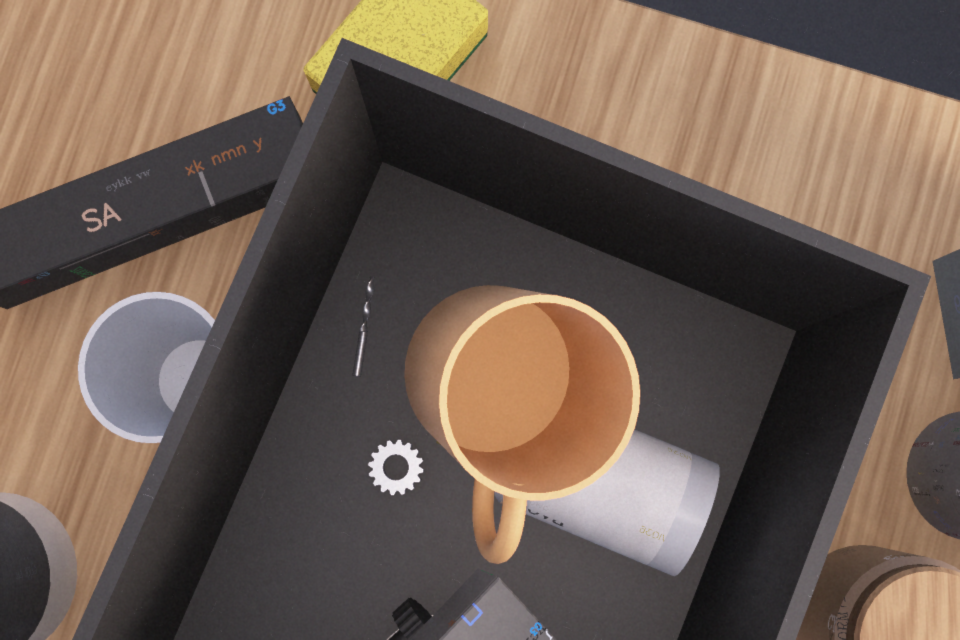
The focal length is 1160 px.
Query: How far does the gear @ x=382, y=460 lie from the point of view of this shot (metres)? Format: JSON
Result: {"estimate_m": 0.612}
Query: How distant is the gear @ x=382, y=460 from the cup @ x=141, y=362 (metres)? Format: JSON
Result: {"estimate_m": 0.135}
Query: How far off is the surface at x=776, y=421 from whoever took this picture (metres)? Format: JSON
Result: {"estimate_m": 0.596}
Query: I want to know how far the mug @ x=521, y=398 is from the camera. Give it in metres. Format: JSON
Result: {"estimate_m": 0.560}
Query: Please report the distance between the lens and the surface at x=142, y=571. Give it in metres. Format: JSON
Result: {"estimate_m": 0.487}
